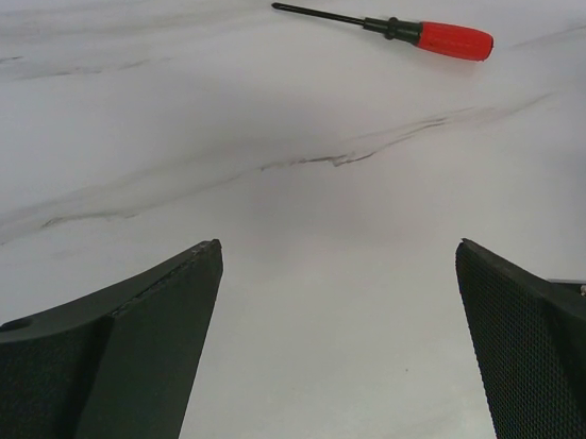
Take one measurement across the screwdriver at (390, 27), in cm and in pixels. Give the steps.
True size ≈ 16.5 cm
Edges: (272, 4), (491, 48)
Size in pixels = √((491 - 272)² + (48 - 4)²) = 223 px
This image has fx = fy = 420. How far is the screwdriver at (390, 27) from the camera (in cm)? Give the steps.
Depth = focal length · true size / size in pixels = 420 · 16.5 / 223 = 31.1 cm
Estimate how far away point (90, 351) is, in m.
0.076
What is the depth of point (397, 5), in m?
0.326
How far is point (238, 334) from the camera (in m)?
0.244
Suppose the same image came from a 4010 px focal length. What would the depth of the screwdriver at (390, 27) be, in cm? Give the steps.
Depth = focal length · true size / size in pixels = 4010 · 16.5 / 223 = 296.7 cm
